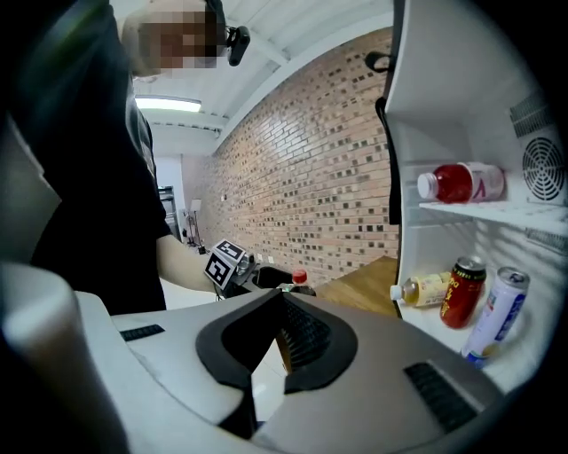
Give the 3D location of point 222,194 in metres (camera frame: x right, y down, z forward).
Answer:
(-1.236, -0.597, 2.497)

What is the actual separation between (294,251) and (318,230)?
1.375ft

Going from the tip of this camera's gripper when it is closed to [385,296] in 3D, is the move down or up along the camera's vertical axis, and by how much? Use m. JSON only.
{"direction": "down", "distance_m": 0.160}

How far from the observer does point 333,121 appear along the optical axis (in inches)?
37.29

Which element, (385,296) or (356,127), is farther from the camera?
(356,127)

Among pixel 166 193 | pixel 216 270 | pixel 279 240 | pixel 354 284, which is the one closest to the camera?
pixel 216 270

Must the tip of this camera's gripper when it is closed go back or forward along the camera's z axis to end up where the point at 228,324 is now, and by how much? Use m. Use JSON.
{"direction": "back", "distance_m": 0.048}

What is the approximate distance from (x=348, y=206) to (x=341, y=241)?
31.5cm

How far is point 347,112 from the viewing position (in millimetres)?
849

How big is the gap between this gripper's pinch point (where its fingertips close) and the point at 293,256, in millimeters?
1481

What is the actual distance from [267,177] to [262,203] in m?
0.347

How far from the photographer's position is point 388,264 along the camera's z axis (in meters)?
0.511

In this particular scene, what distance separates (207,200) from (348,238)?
335.1 cm

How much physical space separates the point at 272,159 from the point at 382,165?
3.765 ft

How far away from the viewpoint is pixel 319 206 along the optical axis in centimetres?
121.2

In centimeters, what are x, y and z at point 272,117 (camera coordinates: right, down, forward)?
(-13.9, -128.9, 135.8)

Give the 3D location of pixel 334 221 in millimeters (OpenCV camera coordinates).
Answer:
(437, -30, 1138)

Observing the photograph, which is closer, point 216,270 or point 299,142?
point 216,270

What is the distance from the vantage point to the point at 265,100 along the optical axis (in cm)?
136.4

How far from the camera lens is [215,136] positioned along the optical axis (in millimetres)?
2352

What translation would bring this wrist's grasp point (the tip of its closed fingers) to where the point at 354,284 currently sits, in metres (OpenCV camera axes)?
(0.260, 0.163, 0.323)

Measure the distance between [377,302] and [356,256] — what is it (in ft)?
2.698

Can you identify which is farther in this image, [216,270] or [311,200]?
[311,200]

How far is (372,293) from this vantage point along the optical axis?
0.351 meters

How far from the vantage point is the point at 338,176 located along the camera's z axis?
1037 millimetres

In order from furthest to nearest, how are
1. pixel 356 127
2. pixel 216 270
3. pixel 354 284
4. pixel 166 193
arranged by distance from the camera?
pixel 166 193
pixel 356 127
pixel 354 284
pixel 216 270

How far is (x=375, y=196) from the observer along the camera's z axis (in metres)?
0.869
